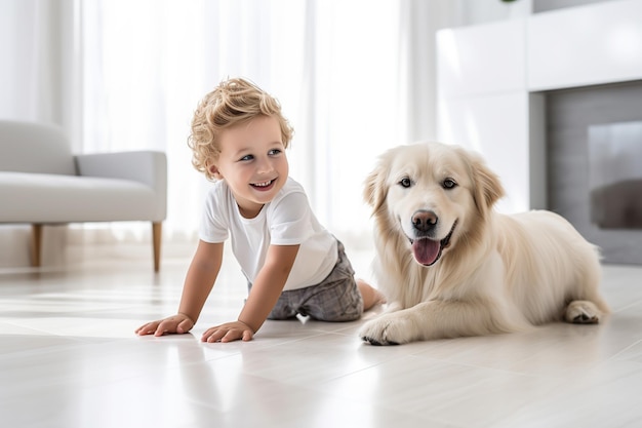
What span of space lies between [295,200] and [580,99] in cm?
367

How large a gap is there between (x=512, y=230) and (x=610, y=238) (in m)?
2.98

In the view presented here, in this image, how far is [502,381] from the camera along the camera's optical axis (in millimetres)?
1211

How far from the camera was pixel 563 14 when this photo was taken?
15.0 feet

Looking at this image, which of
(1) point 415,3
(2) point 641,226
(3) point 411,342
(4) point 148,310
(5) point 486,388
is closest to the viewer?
(5) point 486,388

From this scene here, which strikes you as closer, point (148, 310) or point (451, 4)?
point (148, 310)

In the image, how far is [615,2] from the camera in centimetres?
435

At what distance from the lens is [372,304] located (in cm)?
228

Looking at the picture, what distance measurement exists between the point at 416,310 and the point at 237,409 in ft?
2.45

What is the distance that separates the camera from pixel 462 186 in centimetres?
171

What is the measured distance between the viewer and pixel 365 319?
2.03 m

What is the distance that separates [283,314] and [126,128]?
9.32 feet

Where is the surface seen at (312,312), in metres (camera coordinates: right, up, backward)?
(-0.03, -0.32, -2.03)

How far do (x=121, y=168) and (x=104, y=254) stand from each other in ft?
2.53

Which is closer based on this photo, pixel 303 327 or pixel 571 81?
pixel 303 327

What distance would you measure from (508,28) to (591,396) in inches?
169

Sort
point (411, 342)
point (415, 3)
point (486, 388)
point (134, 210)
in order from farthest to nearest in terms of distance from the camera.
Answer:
point (415, 3) → point (134, 210) → point (411, 342) → point (486, 388)

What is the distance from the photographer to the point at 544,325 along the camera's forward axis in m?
1.90

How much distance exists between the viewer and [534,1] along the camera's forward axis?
18.9ft

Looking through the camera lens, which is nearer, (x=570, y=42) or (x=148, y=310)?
(x=148, y=310)

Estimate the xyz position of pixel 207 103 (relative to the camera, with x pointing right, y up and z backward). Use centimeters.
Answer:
(-31, 30, -167)

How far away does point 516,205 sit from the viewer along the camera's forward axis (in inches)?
189

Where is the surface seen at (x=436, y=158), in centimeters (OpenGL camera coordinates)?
(32, 15, -170)
